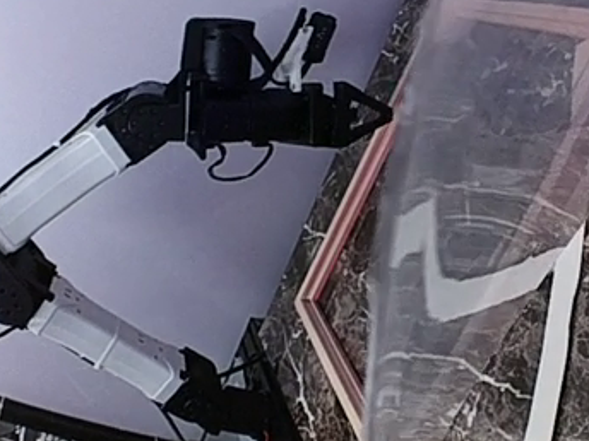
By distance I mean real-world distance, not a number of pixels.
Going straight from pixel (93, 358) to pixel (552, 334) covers 503 mm.
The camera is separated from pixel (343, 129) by 592 mm.
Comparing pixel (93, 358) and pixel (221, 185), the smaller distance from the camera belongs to pixel (93, 358).
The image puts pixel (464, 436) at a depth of 426 mm.
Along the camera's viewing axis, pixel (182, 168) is 840 mm out.
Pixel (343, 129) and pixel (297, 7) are 314 mm apart.
